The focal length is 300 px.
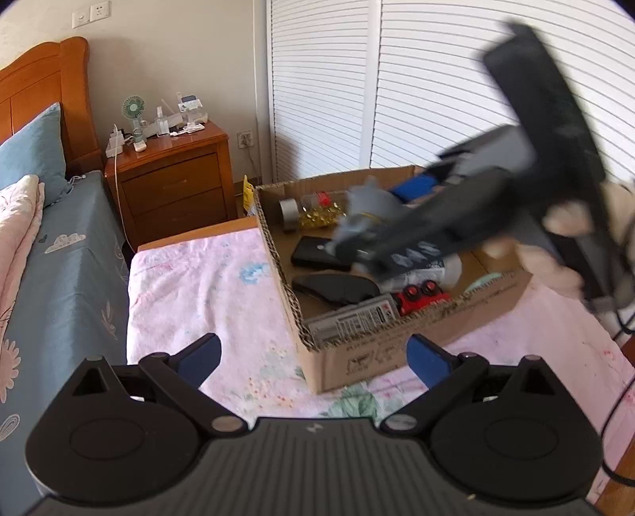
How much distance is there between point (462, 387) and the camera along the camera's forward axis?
0.072m

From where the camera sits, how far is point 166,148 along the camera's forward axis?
89.2 centimetres

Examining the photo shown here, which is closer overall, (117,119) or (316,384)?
(316,384)

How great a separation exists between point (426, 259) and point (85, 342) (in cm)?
52.9

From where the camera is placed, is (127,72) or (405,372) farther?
(127,72)

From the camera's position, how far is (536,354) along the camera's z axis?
248mm

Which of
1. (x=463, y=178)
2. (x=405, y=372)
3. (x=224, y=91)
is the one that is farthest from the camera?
(x=224, y=91)

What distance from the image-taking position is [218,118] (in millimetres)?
1272

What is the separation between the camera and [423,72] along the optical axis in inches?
21.39

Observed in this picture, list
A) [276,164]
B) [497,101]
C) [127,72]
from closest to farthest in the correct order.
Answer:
[497,101] < [127,72] < [276,164]

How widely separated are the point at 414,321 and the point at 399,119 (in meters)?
0.649

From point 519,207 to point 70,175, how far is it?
1305 mm

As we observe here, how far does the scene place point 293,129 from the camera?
1.230 meters

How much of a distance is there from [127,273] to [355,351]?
0.929 metres

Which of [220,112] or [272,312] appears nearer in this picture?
[272,312]

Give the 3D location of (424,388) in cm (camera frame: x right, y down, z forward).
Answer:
(9.9, 10.8, 23.5)

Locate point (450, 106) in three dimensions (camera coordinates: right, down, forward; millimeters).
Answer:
(300, -351, 528)

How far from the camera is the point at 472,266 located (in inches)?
12.90

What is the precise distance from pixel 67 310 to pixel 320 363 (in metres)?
0.502

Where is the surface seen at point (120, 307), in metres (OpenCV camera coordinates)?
(-0.509, 0.108, 0.654)

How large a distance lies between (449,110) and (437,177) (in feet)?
1.532

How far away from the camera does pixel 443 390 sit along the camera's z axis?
72 millimetres

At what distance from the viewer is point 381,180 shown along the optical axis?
0.411 m
